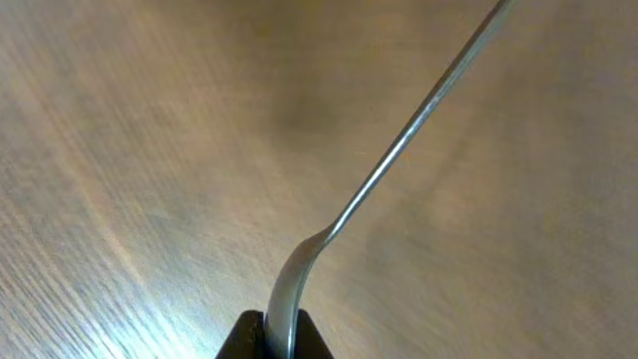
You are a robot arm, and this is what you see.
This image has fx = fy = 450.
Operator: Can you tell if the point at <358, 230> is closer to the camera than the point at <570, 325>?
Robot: Yep
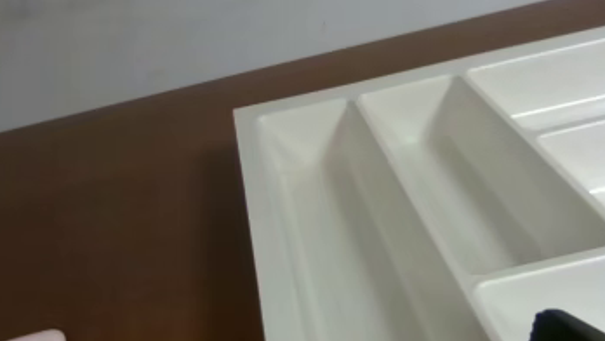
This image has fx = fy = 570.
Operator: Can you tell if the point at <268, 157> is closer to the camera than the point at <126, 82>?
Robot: Yep
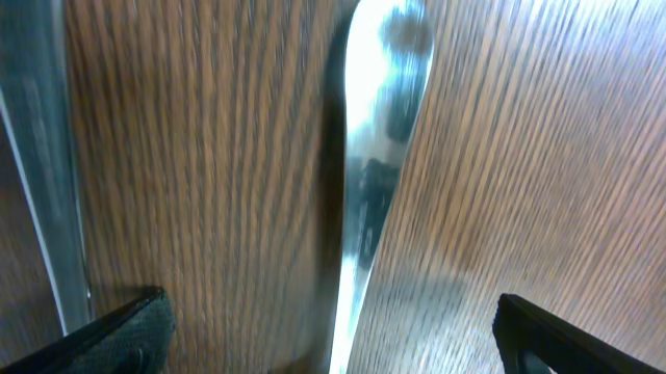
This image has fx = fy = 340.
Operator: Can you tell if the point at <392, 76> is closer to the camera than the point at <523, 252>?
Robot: Yep
